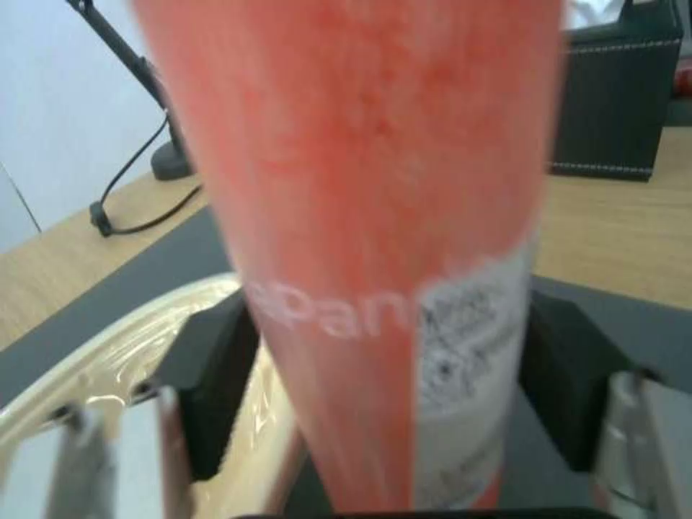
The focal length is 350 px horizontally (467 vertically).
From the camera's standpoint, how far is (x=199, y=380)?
0.09 m

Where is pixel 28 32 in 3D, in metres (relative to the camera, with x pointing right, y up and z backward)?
(-0.718, 0.385, -0.777)

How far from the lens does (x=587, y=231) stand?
283 millimetres

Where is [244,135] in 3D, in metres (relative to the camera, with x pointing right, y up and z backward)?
(-0.015, 0.013, -0.050)

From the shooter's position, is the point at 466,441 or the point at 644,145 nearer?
the point at 466,441

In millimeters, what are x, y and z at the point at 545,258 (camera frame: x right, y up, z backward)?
(154, 1, -271)

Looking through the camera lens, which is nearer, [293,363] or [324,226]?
[324,226]

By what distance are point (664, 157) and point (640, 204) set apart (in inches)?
3.42

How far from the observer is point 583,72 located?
0.30 meters

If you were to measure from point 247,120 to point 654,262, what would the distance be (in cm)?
30.5

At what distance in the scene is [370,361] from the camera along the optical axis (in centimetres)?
6.5

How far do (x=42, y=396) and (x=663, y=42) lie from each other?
1.467ft

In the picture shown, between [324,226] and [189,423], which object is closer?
[324,226]

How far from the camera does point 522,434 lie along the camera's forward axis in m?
0.18

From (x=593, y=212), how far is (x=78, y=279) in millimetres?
536

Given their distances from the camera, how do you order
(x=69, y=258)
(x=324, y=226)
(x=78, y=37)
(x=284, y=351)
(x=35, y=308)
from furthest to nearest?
(x=78, y=37) > (x=69, y=258) > (x=35, y=308) > (x=284, y=351) > (x=324, y=226)

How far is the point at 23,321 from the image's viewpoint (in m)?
0.35

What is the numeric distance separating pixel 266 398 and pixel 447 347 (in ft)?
0.36

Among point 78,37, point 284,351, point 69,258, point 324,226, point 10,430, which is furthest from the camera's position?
point 78,37

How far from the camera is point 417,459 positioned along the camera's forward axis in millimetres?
80

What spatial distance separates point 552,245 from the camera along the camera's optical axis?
280mm

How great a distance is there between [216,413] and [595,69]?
360 millimetres

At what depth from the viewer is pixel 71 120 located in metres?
0.85
